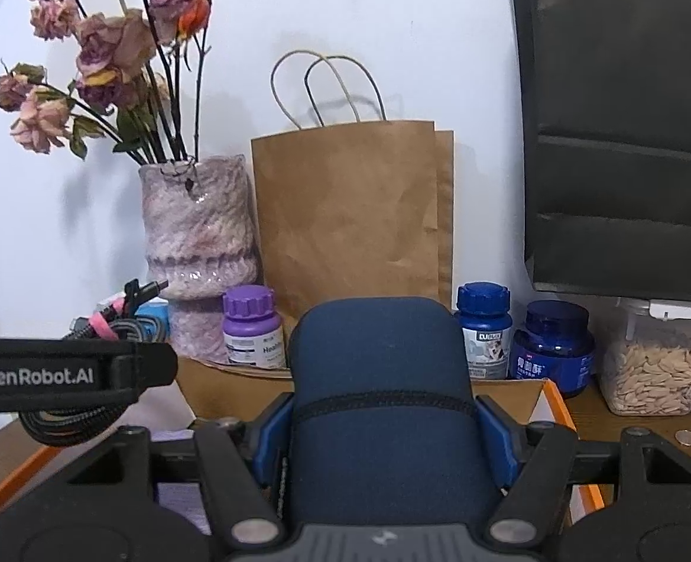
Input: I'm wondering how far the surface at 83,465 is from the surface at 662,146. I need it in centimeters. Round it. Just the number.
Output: 40
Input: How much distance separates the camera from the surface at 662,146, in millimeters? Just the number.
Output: 276
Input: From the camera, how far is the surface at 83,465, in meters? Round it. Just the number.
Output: 0.07
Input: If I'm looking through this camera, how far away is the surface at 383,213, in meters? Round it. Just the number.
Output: 0.41
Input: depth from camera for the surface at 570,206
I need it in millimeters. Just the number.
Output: 314
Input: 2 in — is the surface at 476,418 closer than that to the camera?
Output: no
